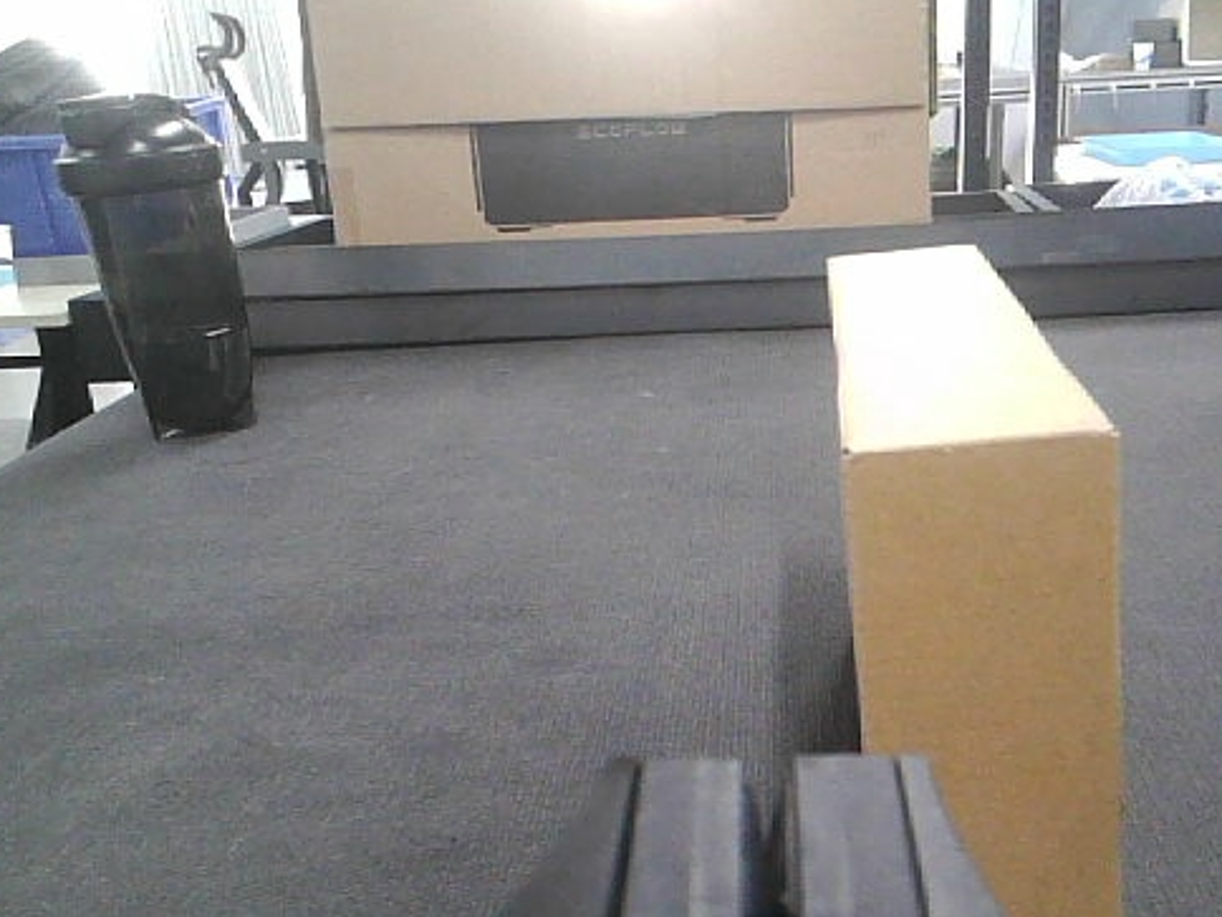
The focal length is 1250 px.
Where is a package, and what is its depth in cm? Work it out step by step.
Position in the image: (978, 461)
Opposite edges: (856, 656), (1116, 639)
Size in the image = √((1116 - 856)² + (656 - 639)²) = 261 px
Physical size ≈ 5.2 cm
Depth = focal length × physical size / size in the image = 1250 × 5.2 / 261 = 24.9 cm
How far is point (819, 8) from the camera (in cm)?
94.0
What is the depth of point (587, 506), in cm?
64.6
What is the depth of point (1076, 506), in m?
0.245
